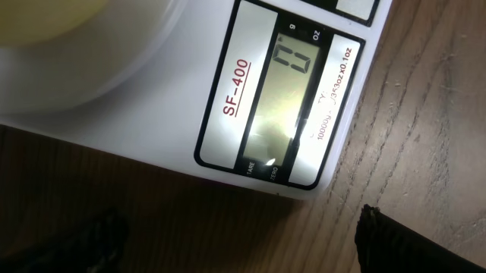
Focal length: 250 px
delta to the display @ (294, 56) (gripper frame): right: 2.1 cm, up: 5.8 cm, forward: 3.3 cm
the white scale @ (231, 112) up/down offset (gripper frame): up: 3.7 cm
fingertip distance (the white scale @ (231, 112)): 4.4 cm
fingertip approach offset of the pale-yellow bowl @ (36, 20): 1.5 cm
